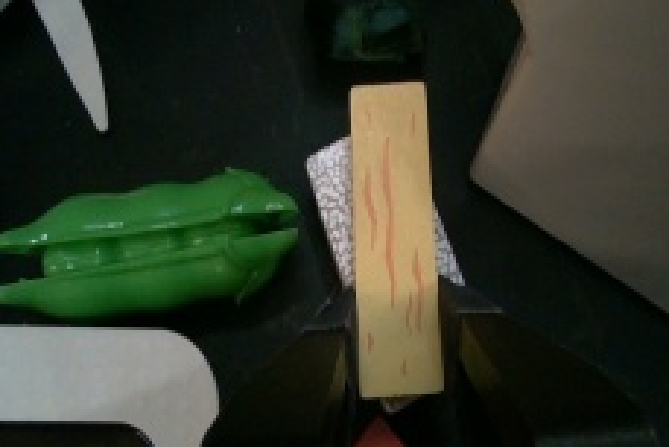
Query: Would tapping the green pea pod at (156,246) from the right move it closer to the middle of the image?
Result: No
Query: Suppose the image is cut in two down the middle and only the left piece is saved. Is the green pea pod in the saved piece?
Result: Yes
